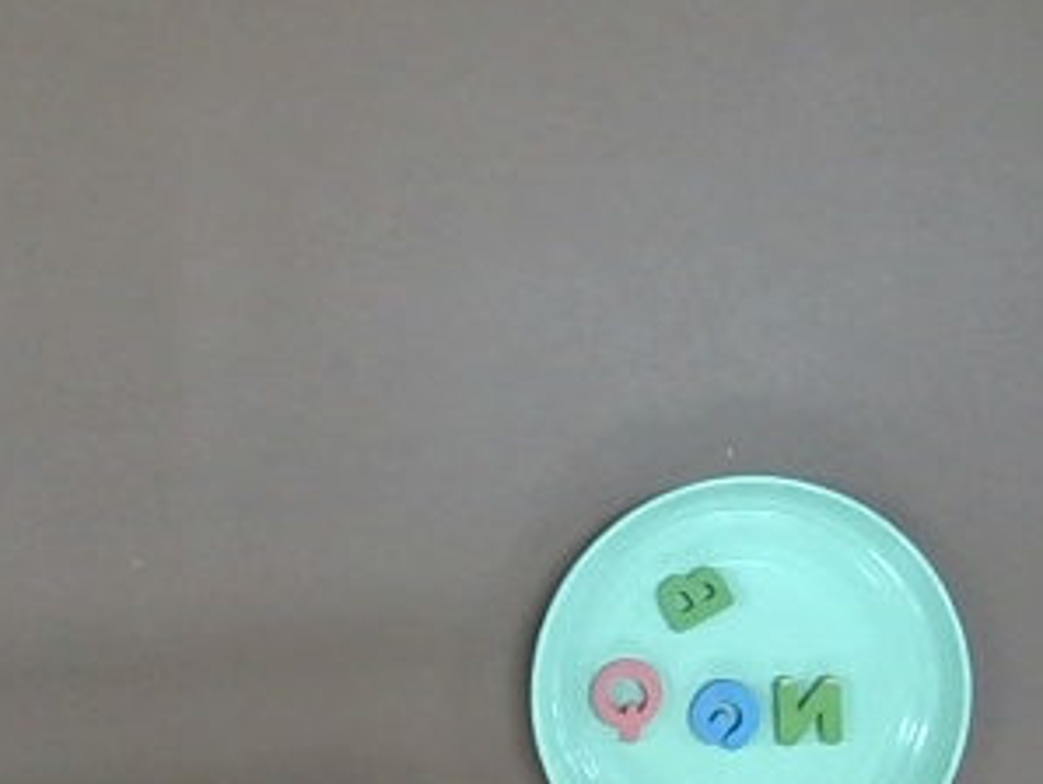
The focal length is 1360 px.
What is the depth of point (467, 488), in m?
0.64
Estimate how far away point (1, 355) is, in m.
0.64
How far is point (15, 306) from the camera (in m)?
0.64
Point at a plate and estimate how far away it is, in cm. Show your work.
Position in the image: (750, 705)
Endpoints: (533, 693), (971, 693)
Span in the image = 971 - 533 = 438 px
True span ≈ 19.7 cm
Depth = focal length · true span / span in the image = 1360 · 19.7 / 438 = 61.2 cm
